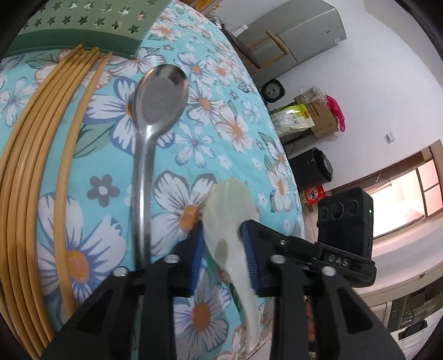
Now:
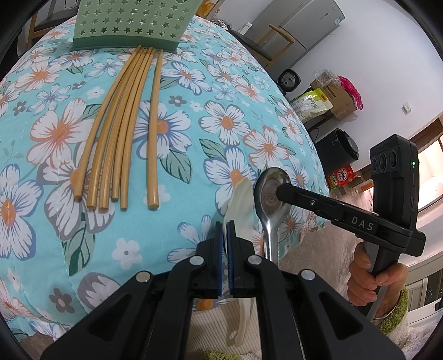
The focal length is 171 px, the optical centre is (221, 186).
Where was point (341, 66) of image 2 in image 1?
[330, 85]
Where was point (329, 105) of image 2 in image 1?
[310, 123]
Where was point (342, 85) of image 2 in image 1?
[328, 105]
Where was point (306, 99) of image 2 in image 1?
[287, 114]
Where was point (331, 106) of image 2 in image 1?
[313, 124]
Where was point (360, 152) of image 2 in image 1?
[334, 174]
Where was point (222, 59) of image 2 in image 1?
[205, 73]
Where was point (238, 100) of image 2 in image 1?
[215, 159]
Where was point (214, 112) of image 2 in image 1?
[171, 199]
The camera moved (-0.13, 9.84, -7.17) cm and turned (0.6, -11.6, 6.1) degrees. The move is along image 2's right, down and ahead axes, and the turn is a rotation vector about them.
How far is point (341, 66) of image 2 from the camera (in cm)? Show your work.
In image 1: (330, 85)
Lens distortion: too large to triangulate
Depth by eye ~ 127.9 cm
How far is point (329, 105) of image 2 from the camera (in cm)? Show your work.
In image 1: (310, 123)
Lens distortion: too large to triangulate
Depth by eye ~ 125.8 cm
